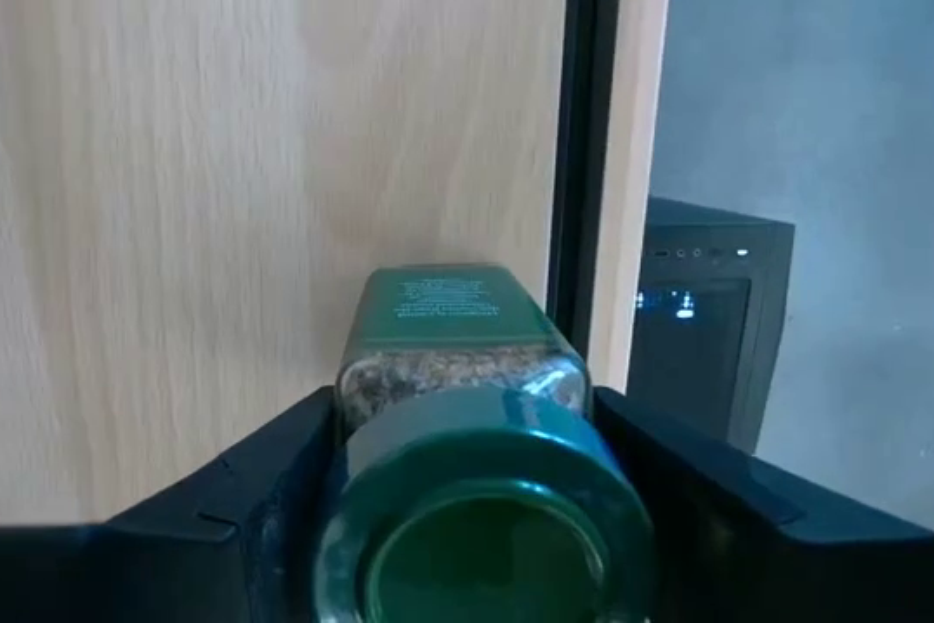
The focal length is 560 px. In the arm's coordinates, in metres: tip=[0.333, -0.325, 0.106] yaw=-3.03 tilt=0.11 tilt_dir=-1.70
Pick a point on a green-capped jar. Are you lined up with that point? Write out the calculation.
Green-capped jar: pixel (467, 439)
Where the gripper would land: (469, 407)
Error right in the picture ~ -0.006 m
Error up in the picture ~ 0.014 m, after correcting for the viewing angle (in raw pixels, the point is below the landing spot)
Picture right, in the arm's axes = (cos(yaw), sin(yaw)) = (cos(-3.03), sin(-3.03)) = (-0.994, -0.111)
Picture up, in the arm's axes = (-sin(yaw), cos(yaw)) = (0.111, -0.994)
Move = error right * picture right + error up * picture up = -0.006 * (-0.994, -0.111) + 0.014 * (0.111, -0.994) = (0.008, -0.013) m
New position = tip + move = (0.333, -0.325) + (0.008, -0.013) = (0.341, -0.338) m
Length of the move = sqrt(0.008**2 + (-0.013)**2) = 0.015 m
Lined up (within 0.02 m)? 0.015 < 0.02, so yes
